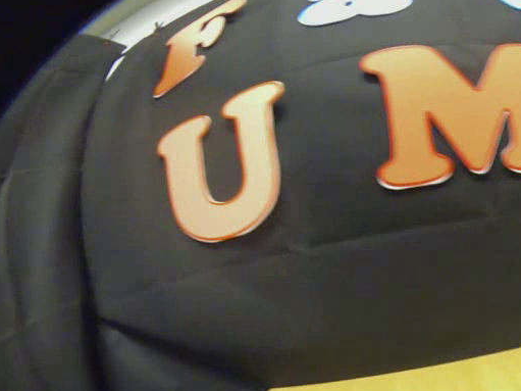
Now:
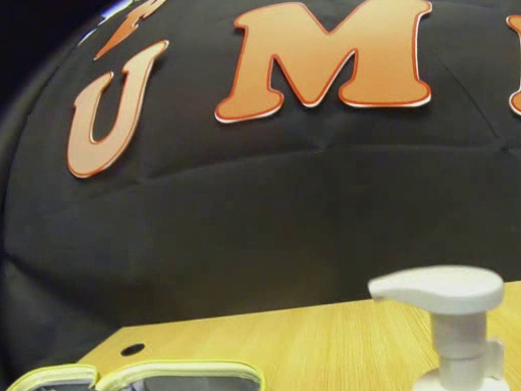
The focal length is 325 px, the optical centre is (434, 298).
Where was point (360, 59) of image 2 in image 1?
[515, 121]
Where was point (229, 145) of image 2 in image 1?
[397, 212]
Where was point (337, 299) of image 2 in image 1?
[500, 348]
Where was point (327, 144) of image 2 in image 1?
[497, 211]
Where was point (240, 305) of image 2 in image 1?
[416, 361]
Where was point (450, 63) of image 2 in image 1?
out of view
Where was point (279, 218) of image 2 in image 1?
[458, 281]
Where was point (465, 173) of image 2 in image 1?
out of view
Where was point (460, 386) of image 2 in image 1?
out of view
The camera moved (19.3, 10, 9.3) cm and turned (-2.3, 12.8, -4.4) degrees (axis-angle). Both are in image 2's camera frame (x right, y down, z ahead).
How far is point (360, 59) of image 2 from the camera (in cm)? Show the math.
Same point in image 1: (515, 121)
Lens distortion: too large to triangulate
Depth by eye ≈ 42.1 cm
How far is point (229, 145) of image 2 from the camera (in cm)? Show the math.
Same point in image 1: (397, 212)
Lens distortion: too large to triangulate
Depth by eye ≈ 43.6 cm
